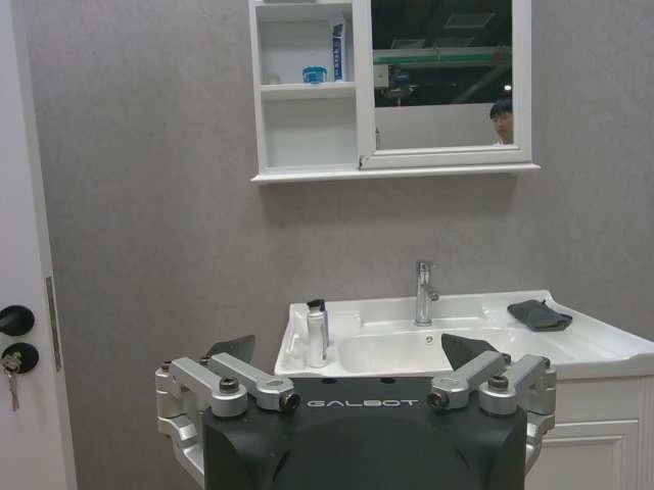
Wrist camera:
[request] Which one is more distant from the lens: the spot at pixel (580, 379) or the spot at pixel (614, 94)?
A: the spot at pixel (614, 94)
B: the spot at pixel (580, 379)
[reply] A
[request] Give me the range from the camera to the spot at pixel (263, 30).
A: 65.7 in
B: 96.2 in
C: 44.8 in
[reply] C
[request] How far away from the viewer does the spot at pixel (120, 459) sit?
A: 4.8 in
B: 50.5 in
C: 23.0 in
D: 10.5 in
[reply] B
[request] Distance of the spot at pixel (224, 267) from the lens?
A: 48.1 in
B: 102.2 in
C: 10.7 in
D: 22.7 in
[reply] A
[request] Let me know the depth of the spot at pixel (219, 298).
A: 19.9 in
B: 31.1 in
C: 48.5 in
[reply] C
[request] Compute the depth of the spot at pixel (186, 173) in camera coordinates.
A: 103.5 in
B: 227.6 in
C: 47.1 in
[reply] C
